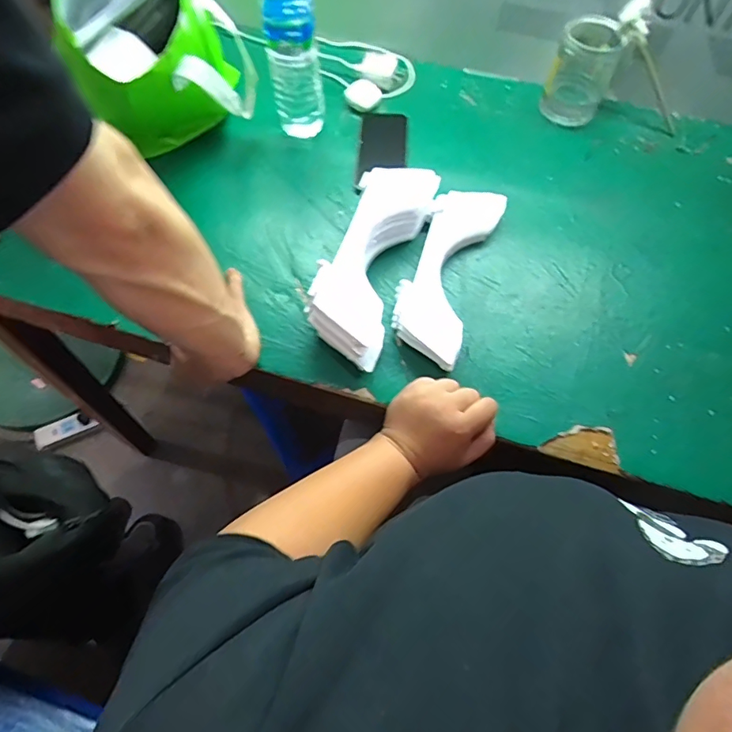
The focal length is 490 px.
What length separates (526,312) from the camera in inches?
23.01

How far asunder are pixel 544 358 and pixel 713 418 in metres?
0.189

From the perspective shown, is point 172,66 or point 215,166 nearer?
point 172,66

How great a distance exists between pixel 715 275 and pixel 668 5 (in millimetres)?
350

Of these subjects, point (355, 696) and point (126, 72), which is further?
point (126, 72)

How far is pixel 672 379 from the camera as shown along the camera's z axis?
0.548 metres

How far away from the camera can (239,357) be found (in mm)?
466

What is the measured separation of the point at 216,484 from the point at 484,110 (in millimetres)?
1017

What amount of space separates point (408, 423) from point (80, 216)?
33.0 centimetres

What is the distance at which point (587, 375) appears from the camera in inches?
21.55

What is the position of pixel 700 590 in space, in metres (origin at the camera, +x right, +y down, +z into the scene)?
(0.166, 0.112, 0.243)

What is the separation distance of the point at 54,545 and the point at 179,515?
0.758 metres

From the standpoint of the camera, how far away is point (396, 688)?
0.164 meters

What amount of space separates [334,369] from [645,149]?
59.1 centimetres

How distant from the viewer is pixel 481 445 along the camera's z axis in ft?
1.622

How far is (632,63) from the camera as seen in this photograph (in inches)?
26.68

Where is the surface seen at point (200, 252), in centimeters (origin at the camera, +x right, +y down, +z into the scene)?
(-12.1, -8.3, 35.8)

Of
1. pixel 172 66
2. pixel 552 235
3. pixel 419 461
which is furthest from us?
pixel 552 235

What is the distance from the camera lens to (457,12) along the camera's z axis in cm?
78.1

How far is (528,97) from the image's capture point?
2.429 ft

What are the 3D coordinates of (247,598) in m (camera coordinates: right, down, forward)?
(-0.053, 0.105, 0.220)

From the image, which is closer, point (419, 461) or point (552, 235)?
point (419, 461)

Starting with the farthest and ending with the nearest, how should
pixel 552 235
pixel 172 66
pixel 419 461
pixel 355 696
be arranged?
pixel 552 235 > pixel 172 66 > pixel 419 461 > pixel 355 696
